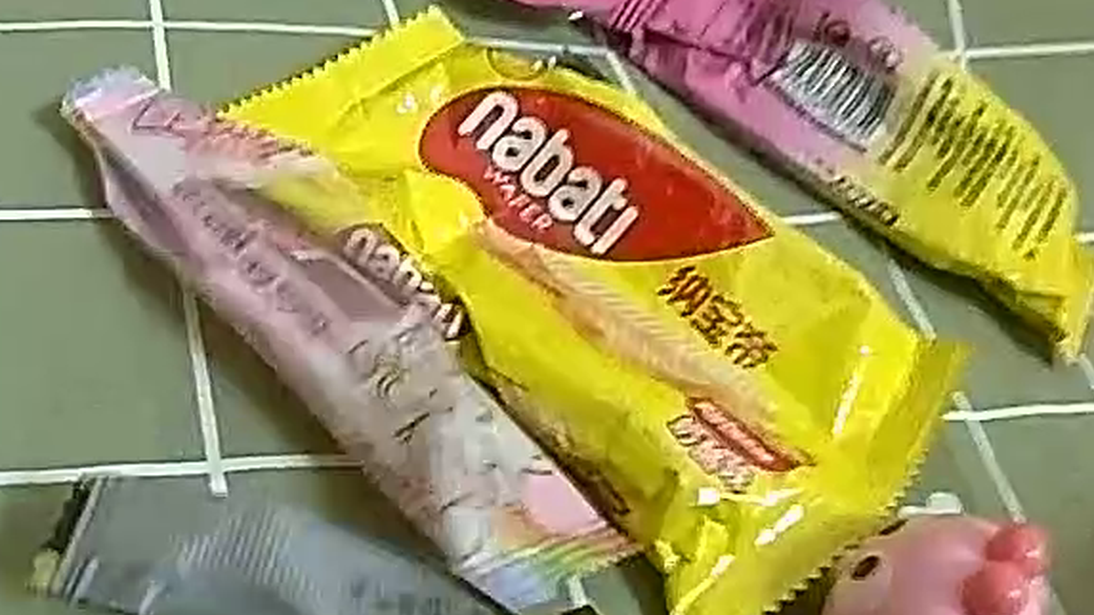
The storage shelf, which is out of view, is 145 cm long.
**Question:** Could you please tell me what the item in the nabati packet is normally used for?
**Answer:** Eating as a snack

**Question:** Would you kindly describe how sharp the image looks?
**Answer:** Somewhat soft and blurry

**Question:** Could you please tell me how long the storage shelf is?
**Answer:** The storage shelf is 145 cm long.

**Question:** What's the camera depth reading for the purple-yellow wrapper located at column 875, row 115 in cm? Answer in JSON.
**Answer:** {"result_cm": 23.9}

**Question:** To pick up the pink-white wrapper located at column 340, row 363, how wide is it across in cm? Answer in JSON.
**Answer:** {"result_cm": 2.4}

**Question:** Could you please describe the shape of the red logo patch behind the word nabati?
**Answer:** It is a rounded teardrop or leaf shape with a pointed end.

